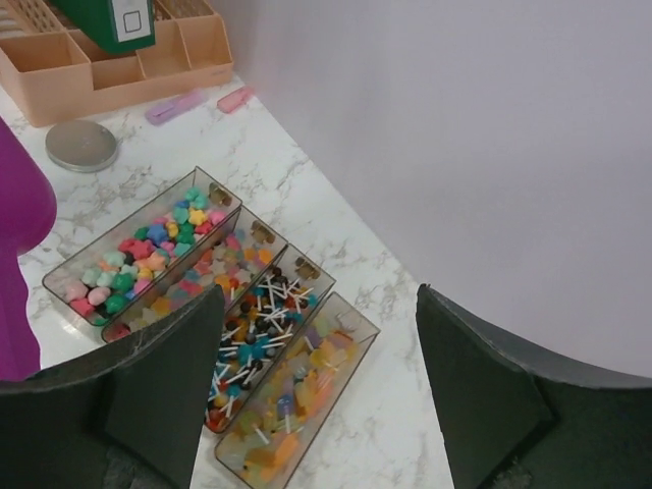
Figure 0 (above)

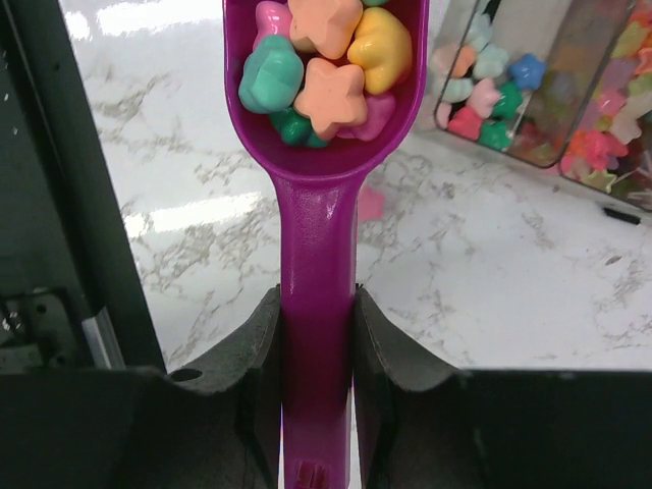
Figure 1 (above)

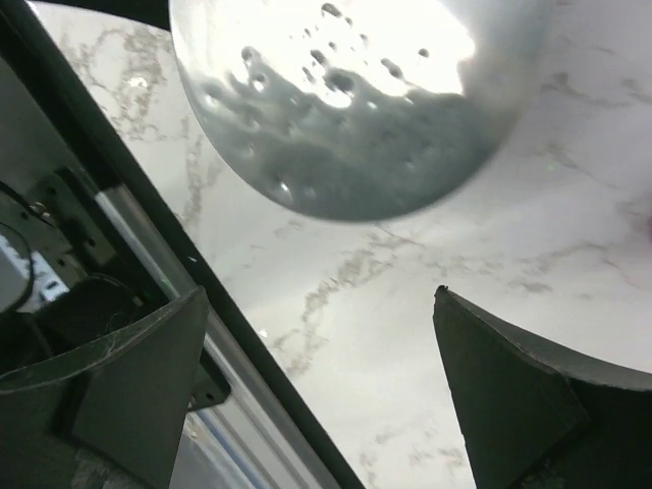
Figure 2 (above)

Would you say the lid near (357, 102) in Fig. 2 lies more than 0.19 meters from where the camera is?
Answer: No
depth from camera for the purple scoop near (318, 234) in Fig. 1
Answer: The camera sees the purple scoop near (318, 234) in Fig. 1 at a depth of 0.115 meters.
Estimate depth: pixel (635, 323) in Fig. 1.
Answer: From where the picture was taken, pixel (635, 323) in Fig. 1 is about 0.330 meters away.
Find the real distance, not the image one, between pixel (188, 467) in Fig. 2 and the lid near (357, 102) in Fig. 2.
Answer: Pixel (188, 467) in Fig. 2 and the lid near (357, 102) in Fig. 2 sit about 0.400 meters from each other.
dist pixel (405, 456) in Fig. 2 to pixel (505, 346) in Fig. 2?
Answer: As the crow flies, pixel (405, 456) in Fig. 2 to pixel (505, 346) in Fig. 2 is 0.229 meters.
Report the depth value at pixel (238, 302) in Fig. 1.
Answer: The distance between the lens and pixel (238, 302) in Fig. 1 is 0.294 meters.
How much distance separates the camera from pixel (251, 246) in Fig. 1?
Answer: Seen from the camera, pixel (251, 246) in Fig. 1 lies at a depth of 0.284 meters.
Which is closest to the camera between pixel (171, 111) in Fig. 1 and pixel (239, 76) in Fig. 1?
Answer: The nearer to the camera, of pixel (171, 111) in Fig. 1 and pixel (239, 76) in Fig. 1, is pixel (239, 76) in Fig. 1.
